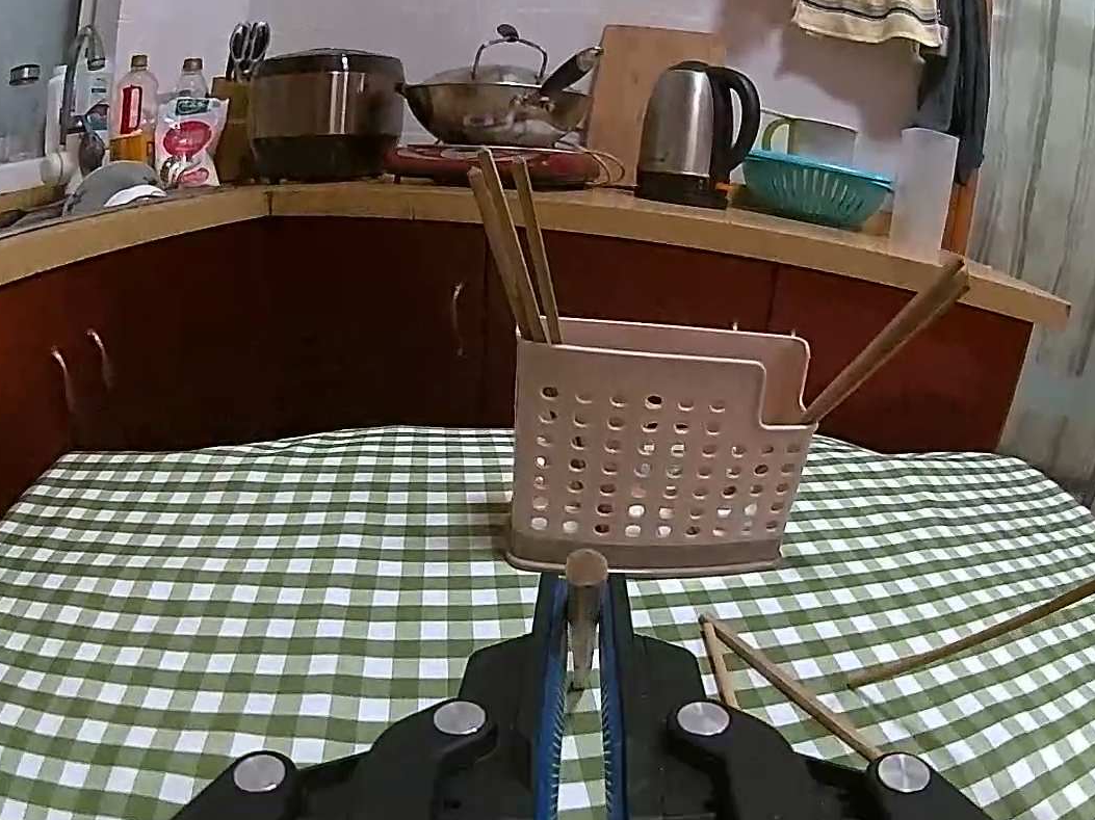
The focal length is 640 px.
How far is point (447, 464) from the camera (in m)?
0.507
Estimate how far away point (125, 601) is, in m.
0.304
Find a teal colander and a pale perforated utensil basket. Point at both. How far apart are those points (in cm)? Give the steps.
Teal colander: pixel (793, 184), depth ≈ 95.6 cm
Pale perforated utensil basket: pixel (649, 456), depth ≈ 36.5 cm
Offset in the image plane ≈ 52.4 cm
Depth offset = 95.6 − 36.5 = 59.1 cm
Straight-line distance = √(offset in the image plane² + depth offset²) = √(52.4² + 59.1²) = 79.0 cm
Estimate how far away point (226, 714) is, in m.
0.251
